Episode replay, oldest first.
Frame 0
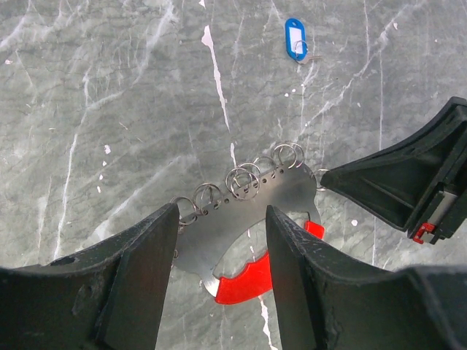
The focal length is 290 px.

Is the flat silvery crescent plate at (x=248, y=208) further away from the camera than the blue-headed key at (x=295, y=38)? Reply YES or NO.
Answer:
NO.
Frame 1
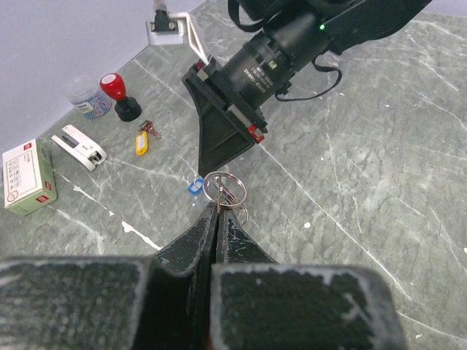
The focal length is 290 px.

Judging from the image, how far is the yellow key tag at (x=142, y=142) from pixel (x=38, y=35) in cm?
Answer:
26.0
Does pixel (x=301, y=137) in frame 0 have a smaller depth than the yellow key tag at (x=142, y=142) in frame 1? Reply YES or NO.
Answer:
YES.
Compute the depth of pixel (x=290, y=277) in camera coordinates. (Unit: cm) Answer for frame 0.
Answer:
7.9
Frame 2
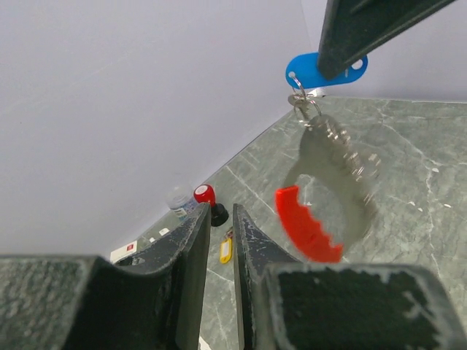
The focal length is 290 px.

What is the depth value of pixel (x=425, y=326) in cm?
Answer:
3.1
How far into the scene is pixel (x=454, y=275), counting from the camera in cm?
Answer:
30.9
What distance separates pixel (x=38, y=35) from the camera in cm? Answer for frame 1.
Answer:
47.3
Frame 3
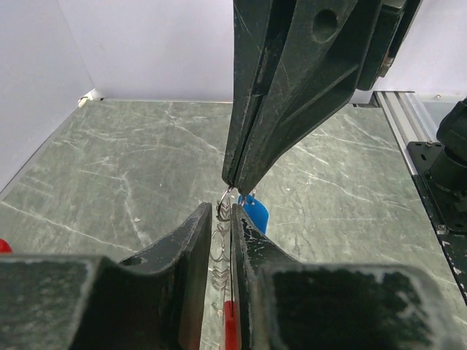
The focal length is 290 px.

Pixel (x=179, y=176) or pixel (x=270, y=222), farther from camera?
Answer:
pixel (x=179, y=176)
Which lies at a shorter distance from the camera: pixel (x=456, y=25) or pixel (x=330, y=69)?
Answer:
pixel (x=330, y=69)
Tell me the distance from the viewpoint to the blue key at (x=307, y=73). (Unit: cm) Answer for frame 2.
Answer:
17.6
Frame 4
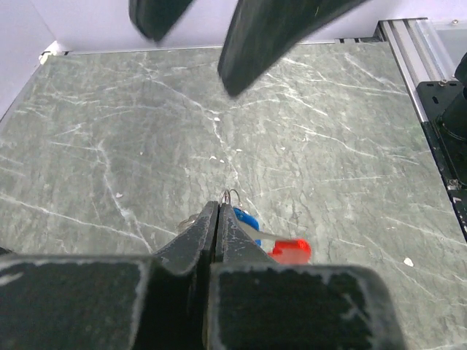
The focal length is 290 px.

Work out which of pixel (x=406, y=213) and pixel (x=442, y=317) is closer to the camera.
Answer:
pixel (x=442, y=317)
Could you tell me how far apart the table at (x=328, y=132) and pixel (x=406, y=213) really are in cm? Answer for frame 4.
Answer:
15.8
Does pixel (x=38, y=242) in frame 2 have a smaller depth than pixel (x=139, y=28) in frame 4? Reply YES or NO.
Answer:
NO.
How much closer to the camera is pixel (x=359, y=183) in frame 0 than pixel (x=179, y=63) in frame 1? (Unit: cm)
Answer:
31.4
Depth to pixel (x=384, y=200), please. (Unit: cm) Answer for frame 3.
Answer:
45.7
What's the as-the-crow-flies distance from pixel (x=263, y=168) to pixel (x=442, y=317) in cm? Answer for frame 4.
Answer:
26.5
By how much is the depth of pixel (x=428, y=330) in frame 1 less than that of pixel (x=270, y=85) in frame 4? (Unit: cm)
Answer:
25.3
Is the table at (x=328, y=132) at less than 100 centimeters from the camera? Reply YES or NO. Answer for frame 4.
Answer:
YES.
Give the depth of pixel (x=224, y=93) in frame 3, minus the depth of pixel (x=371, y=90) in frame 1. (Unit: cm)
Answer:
29.1
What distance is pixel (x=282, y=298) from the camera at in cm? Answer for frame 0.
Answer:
8.9
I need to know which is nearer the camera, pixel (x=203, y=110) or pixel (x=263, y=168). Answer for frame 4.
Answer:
pixel (x=263, y=168)
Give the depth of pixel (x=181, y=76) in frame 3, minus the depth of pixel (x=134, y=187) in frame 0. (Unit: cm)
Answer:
48.4
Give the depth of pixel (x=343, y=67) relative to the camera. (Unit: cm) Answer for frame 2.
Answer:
16.7
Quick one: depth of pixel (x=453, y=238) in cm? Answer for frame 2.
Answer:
34.0
